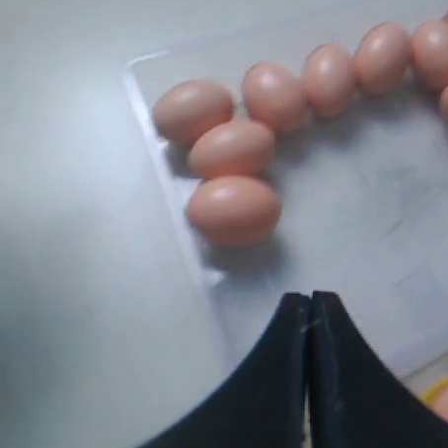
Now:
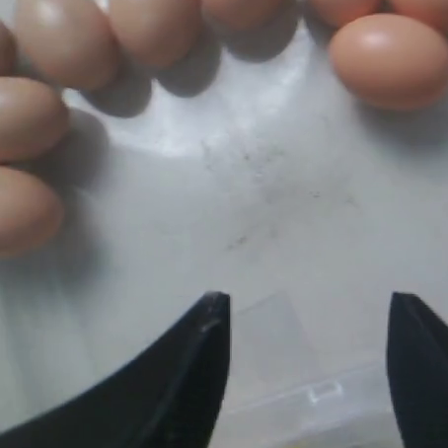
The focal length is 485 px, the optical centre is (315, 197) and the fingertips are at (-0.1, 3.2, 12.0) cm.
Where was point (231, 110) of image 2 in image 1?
[371, 147]
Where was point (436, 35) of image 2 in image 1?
out of view
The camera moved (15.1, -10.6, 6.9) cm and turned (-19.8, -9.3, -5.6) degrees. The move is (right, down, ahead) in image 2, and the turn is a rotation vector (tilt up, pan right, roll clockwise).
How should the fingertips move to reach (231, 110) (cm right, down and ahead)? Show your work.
Match in image 1: (371, 147)
Lens distortion: small
Without the rotation = (371, 147) rotated by (19.8, 9.3, 5.6) degrees = (478, -31)
Disparity in x = 478 - 231 = 247 px
Pixels from centre = 478 - 315 = 163 px
Depth = (focal length * move right - pixels from centre * move ahead) / disparity = (485 * 15.1 - 163 * 6.9) / 247 = (7323.5 - 1124.7) / 247 = 6198.8 / 247 = 25.1 cm
Right of the camera = (x - centre x) * depth / focal length = (231 - 315) * 25.1 / 485 = -4.3 cm
Down from the camera = (y - centre y) * depth / focal length = (110 - 197) * 25.1 / 485 = -4.5 cm
From the fingertips = (right, down, depth) - fingertips = (-4.3, -4.5, 25.1) - (-0.1, 3.2, 12.0) = (-4.2, -7.7, 13.1) cm
Would the fingertips close on that exact spot? no
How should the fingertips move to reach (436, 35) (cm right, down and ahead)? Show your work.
Match in image 1: out of view, so can't triangulate
Estimated depth ~ 21.5 cm
Right of the camera = (x - centre x) * depth / focal length = (436 - 315) * 21.5 / 485 = 5.4 cm
Down from the camera = (y - centre y) * depth / focal length = (35 - 197) * 21.5 / 485 = -7.2 cm
From the fingertips = (right, down, depth) - fingertips = (5.4, -7.2, 21.5) - (-0.1, 3.2, 12.0) = (5.5, -10.4, 9.5) cm
Would the fingertips close on that exact spot? no
